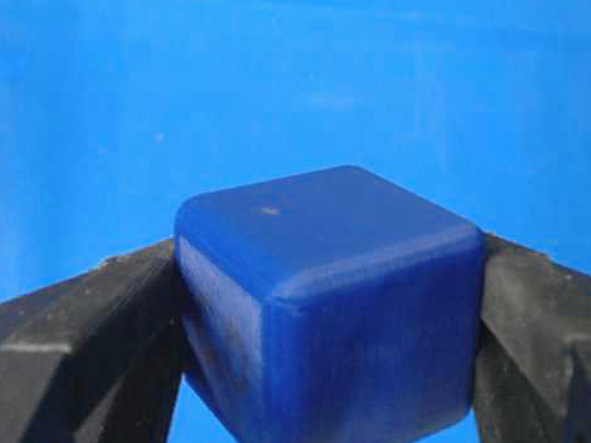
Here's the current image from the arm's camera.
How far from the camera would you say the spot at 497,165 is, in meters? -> 0.472m
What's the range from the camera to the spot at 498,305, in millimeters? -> 109mm
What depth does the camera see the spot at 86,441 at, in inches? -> 4.7in
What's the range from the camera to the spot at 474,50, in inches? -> 19.5in
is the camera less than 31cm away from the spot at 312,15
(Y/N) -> N
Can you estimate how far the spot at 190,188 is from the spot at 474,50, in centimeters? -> 19.1cm
